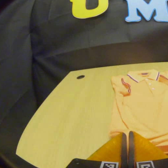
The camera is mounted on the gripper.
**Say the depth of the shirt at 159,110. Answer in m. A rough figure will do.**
Approx. 0.28 metres

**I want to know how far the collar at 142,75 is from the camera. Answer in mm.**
Approx. 508 millimetres

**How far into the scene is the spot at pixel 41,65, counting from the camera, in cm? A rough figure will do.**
Approx. 109 centimetres

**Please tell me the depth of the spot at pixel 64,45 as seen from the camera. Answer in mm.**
Approx. 903 millimetres

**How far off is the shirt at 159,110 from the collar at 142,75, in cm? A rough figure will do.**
Approx. 29 centimetres

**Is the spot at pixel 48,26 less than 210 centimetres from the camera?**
Yes

